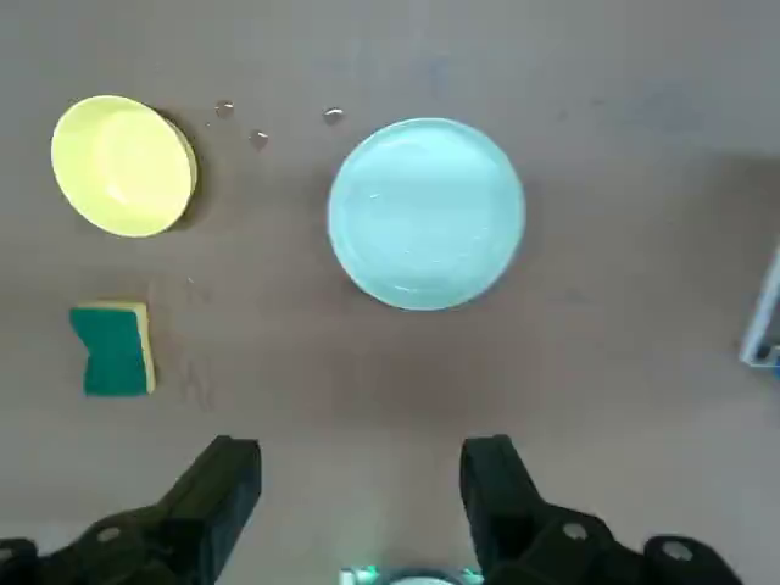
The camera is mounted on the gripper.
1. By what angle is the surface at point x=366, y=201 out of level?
about 6 degrees
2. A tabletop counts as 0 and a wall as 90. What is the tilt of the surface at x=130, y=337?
about 1 degree
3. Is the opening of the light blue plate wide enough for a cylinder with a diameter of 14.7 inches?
no
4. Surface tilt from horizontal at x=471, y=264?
about 15 degrees
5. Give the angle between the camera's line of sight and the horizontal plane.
about 69 degrees
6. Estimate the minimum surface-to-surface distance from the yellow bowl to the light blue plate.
about 4.6 inches
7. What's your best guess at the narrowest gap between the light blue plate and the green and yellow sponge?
about 8.2 inches
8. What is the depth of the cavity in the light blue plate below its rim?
about 0.5 inches
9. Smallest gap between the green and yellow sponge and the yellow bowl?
about 3.3 inches
